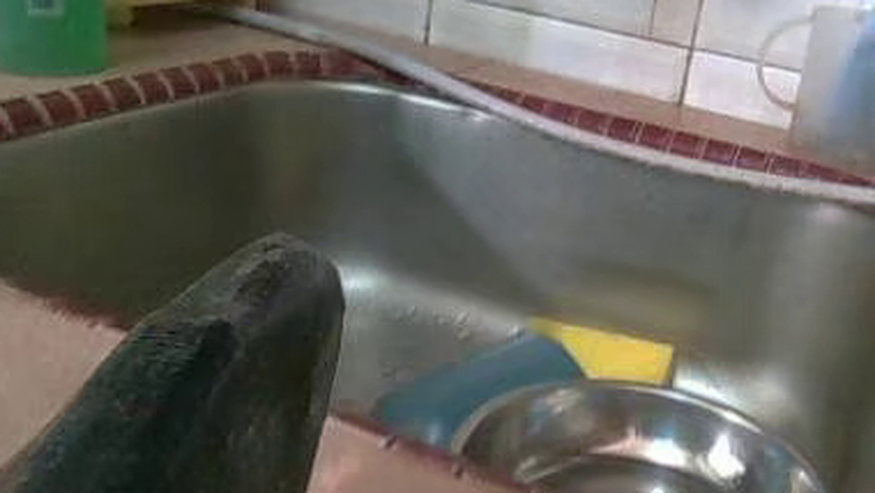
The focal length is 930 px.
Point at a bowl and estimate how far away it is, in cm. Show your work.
Pixel: (662, 457)
Edges: (464, 428), (821, 482)
Apparent size = sqrt((821 - 464)**2 + (482 - 428)**2) = 361 px
Real size ~ 14.0 cm
Distance from the camera = focal length * real size / apparent size = 930 * 14.0 / 361 = 36.1 cm
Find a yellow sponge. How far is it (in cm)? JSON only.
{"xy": [611, 355], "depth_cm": 51.7}
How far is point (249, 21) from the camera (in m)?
0.601
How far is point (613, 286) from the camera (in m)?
0.532
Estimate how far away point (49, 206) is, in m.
0.417
